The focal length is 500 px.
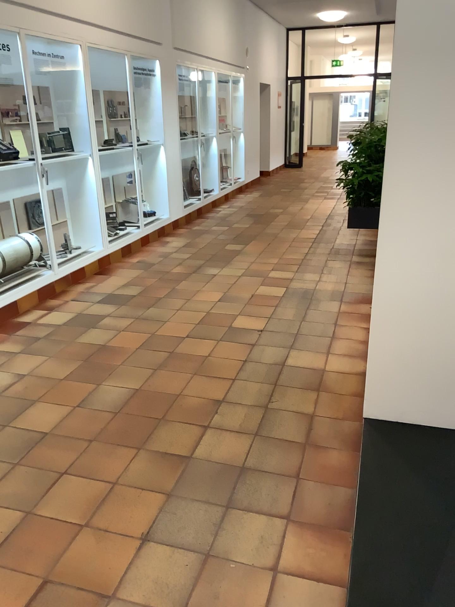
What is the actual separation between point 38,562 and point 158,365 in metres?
1.48

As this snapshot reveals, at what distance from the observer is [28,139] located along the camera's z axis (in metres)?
4.33

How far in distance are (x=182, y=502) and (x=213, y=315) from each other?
1.98 metres

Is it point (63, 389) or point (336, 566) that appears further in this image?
point (63, 389)

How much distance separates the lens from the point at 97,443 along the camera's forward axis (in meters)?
2.41

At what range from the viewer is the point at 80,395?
2.82 metres

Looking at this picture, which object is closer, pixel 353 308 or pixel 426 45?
pixel 426 45

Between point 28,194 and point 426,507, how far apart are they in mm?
4037

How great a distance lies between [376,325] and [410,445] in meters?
0.58

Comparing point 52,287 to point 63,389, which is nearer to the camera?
point 63,389

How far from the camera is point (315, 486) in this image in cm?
211

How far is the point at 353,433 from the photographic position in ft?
8.06

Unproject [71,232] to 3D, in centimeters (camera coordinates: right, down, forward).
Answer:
(-154, -64, 499)

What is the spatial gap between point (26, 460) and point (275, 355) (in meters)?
1.58

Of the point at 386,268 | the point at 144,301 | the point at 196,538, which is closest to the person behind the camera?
the point at 196,538

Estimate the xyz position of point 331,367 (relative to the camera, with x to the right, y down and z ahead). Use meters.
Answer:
(0.64, 0.43, 3.08)

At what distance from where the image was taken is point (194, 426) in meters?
2.53

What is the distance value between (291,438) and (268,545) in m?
0.66

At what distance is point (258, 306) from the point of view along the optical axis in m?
4.05

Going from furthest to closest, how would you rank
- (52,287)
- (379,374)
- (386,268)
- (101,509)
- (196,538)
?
1. (52,287)
2. (379,374)
3. (386,268)
4. (101,509)
5. (196,538)

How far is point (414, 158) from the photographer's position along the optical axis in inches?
83.4

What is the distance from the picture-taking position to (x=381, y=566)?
174 centimetres

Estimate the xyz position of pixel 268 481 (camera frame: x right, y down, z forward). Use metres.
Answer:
(0.18, 0.78, 2.15)
